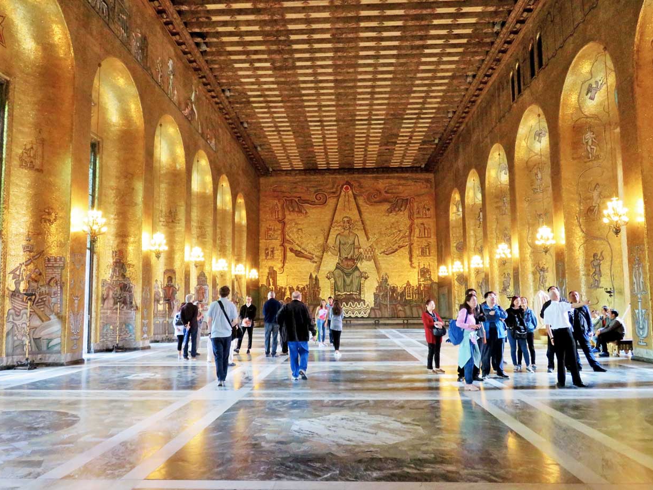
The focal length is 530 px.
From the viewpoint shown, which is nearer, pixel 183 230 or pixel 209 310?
pixel 209 310

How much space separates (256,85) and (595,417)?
16.8 metres

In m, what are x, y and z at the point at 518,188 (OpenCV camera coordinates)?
(5.97, -1.75, 16.48)

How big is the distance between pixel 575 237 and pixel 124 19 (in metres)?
12.2

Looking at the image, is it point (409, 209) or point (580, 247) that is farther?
point (409, 209)

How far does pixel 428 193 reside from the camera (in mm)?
30735

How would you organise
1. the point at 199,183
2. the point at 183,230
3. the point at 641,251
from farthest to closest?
the point at 199,183 > the point at 183,230 > the point at 641,251

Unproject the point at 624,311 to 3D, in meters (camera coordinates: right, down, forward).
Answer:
(6.99, 1.56, 12.52)

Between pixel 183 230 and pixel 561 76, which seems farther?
pixel 183 230

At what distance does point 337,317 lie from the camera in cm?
1242

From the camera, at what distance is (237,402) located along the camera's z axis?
6.31m

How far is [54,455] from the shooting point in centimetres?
408

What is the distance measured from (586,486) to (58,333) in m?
9.55

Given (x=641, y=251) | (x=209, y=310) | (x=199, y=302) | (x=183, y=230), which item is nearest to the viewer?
(x=209, y=310)

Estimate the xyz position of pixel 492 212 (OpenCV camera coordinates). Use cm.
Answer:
(617, -121, 1978)

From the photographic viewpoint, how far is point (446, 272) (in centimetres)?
2724

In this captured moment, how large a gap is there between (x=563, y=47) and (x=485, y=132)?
7.23 metres

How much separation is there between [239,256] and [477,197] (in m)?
11.6

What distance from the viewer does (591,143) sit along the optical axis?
42.9 feet

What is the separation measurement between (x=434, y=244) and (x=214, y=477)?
27.5 meters

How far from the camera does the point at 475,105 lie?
2130 cm

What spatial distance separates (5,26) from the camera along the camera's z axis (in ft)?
32.4

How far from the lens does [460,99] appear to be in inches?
825
